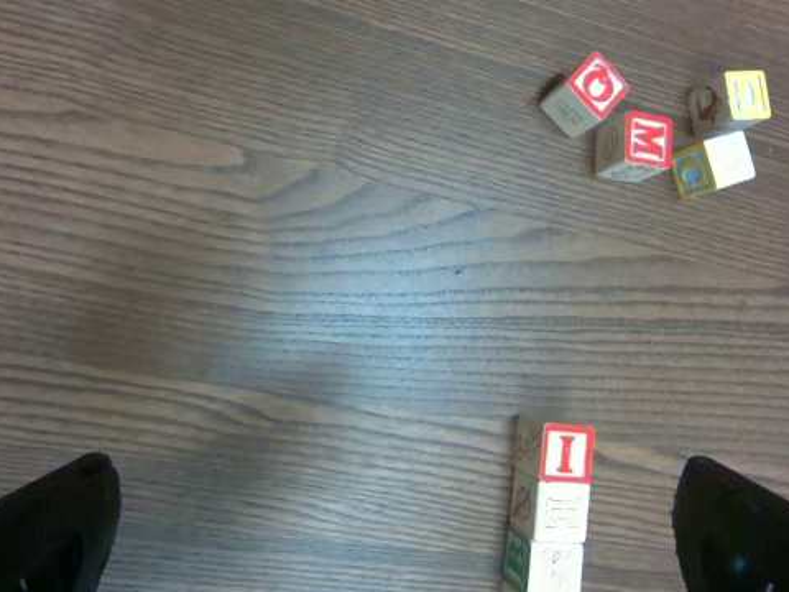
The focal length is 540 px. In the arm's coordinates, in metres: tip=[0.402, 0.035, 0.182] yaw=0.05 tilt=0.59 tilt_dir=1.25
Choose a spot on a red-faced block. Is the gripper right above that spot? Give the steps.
Red-faced block: at (582, 99)
Going straight down, the gripper lands at: (302, 392)
Error right in the image ≈ 0.146 m
Error up in the image ≈ 0.161 m
Image right, in the arm's axes = (cos(yaw), sin(yaw)) = (cos(0.05), sin(0.05)) = (0.999, 0.050)
Image up, in the arm's axes = (-sin(yaw), cos(yaw)) = (-0.050, 0.999)
Move = error right × image right + error up × image up = 0.146 × (0.999, 0.050) + 0.161 × (-0.050, 0.999) = (0.138, 0.168) m
Goal = tip + move = (0.402, 0.035) + (0.138, 0.168) = (0.540, 0.203) m
Distance to move = √(0.138² + 0.168²) = 0.217 m
Lined up (within 0.02 m)? 0.217 ≥ 0.02, so no
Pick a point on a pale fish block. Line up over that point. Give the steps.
Pale fish block: at (543, 564)
Going straight down, the gripper lands at: (302, 392)
Error right in the image ≈ 0.122 m
Error up in the image ≈ -0.086 m
Image right, in the arm's axes = (cos(yaw), sin(yaw)) = (cos(0.05), sin(0.05)) = (0.999, 0.050)
Image up, in the arm's axes = (-sin(yaw), cos(yaw)) = (-0.050, 0.999)
Move = error right × image right + error up × image up = 0.122 × (0.999, 0.050) + (-0.086) × (-0.050, 0.999) = (0.126, -0.080) m
Goal = tip + move = (0.402, 0.035) + (0.126, -0.080) = (0.528, -0.045) m
Distance to move = √(0.126² + (-0.080)²) = 0.149 m
Lined up before moving (within 0.02 m)? 0.149 ≥ 0.02, so no
